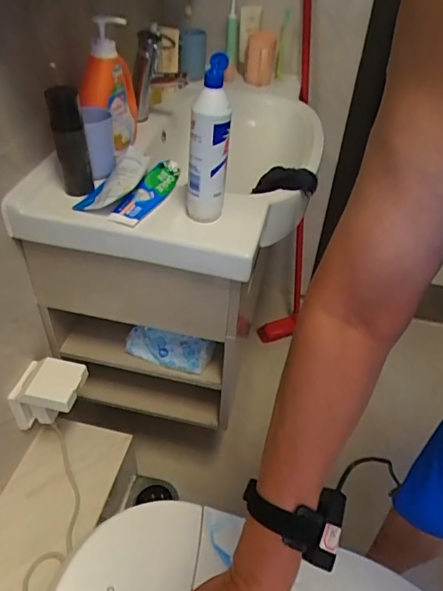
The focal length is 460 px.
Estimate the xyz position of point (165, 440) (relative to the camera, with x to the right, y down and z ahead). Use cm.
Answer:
(-15.5, 39.9, 128.1)

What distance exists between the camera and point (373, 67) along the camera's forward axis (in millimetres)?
1338

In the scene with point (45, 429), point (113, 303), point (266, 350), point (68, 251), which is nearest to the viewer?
point (68, 251)

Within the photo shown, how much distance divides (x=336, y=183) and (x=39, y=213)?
3.497ft

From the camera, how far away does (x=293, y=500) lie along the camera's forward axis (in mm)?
402

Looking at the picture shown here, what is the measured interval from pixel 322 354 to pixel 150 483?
0.848 meters

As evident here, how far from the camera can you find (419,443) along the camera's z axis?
1786 mm

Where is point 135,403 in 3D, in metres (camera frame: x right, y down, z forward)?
(-0.203, 0.255, 1.099)

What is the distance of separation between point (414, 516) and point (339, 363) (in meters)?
0.557

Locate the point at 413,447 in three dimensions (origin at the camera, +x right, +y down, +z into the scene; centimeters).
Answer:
(74.1, 58.3, 178.7)

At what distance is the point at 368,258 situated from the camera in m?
0.351

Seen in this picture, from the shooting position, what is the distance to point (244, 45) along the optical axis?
128.2cm

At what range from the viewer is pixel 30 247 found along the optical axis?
817mm

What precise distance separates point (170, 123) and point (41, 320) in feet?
1.907

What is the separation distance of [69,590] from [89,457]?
37.2cm

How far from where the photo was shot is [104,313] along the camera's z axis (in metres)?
0.933

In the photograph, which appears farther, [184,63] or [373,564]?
[184,63]

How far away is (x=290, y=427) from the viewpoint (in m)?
0.402

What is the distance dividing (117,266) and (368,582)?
652 mm

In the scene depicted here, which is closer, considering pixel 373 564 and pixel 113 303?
pixel 373 564

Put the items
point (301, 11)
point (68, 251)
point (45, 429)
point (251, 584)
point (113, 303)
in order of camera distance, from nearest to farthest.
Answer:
point (251, 584) → point (68, 251) → point (113, 303) → point (45, 429) → point (301, 11)

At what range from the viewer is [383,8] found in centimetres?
123.0

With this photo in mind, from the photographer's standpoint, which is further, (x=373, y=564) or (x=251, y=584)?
(x=373, y=564)
